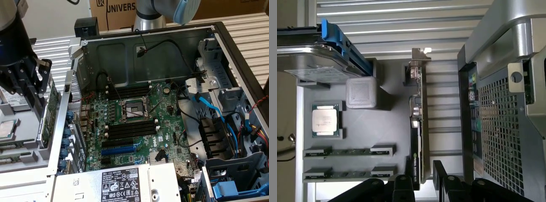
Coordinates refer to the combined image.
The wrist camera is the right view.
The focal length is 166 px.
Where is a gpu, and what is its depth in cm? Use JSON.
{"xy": [418, 121], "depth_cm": 20.4}
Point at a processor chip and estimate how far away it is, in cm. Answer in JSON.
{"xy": [325, 120], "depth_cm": 27.3}
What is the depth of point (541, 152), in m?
0.114
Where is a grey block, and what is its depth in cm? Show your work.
Position in the image: (362, 92)
Edges: (368, 109), (369, 76)
Apparent size = √((369 − 368)² + (109 − 76)²) = 33 px
True size ≈ 2.9 cm
Depth = focal length × true size / apparent size = 166 × 2.9 / 33 = 14.6 cm
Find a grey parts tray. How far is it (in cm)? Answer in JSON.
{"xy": [386, 126], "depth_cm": 28.4}
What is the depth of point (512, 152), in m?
0.151
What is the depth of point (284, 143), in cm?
117.4
